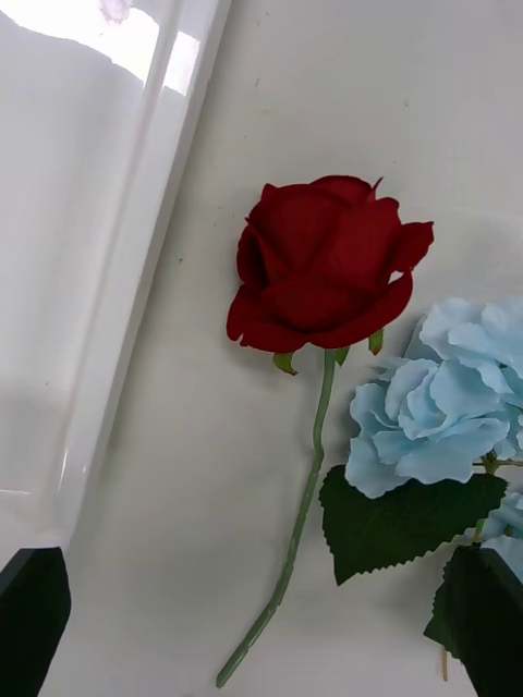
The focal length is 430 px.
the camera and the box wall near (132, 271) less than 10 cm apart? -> no
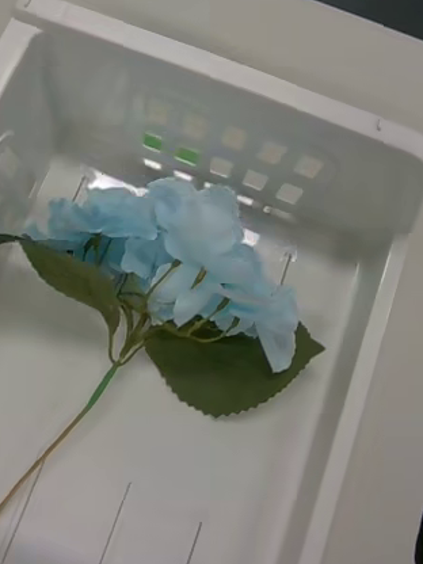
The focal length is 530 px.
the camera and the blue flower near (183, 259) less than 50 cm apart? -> yes
